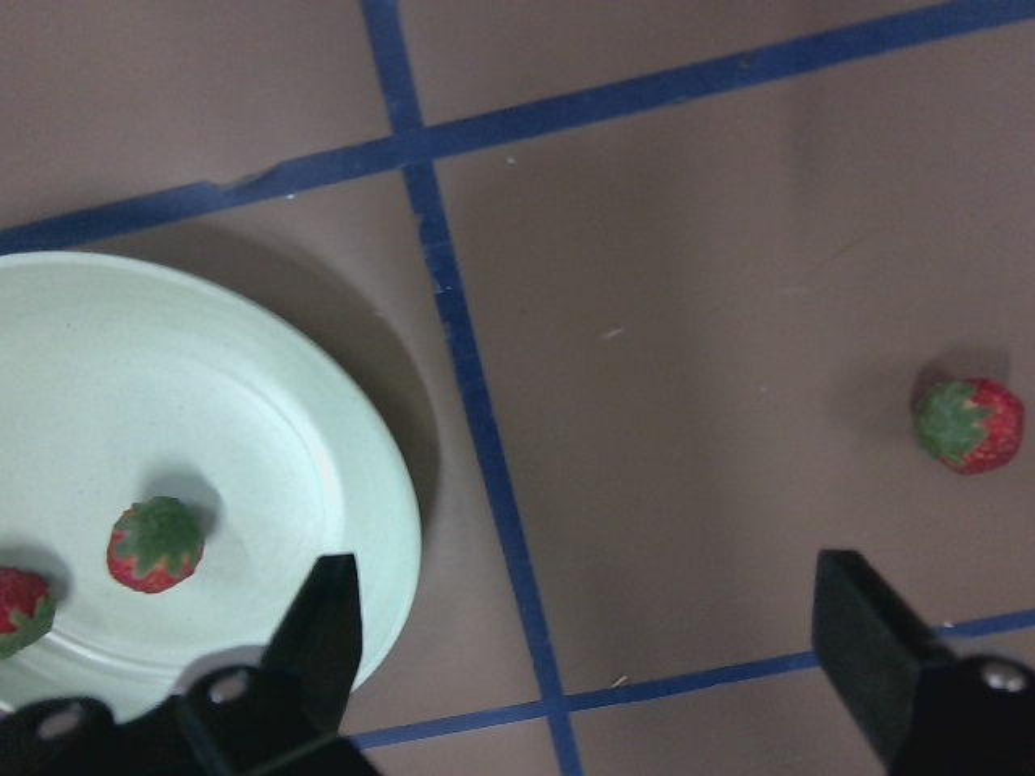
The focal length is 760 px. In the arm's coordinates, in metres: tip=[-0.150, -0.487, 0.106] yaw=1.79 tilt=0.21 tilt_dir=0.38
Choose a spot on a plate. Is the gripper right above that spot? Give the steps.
Plate: pixel (152, 383)
Going straight down, the gripper lands at: (559, 369)
Offset right in the image ≈ -0.135 m
Offset up in the image ≈ 0.002 m
Image right, in the arm's axes = (cos(yaw), sin(yaw)) = (cos(1.79), sin(1.79)) = (-0.217, 0.976)
Image up, in the arm's axes = (-sin(yaw), cos(yaw)) = (-0.976, -0.217)
Move = offset right · image right + offset up · image up = -0.135 · (-0.217, 0.976) + 0.002 · (-0.976, -0.217) = (0.027, -0.132) m
Goal = tip + move = (-0.150, -0.487) + (0.027, -0.132) = (-0.123, -0.619) m
Distance to move = √(0.027² + (-0.132)²) = 0.135 m
Lined up (within 0.02 m)? 0.135 ≥ 0.02, so no
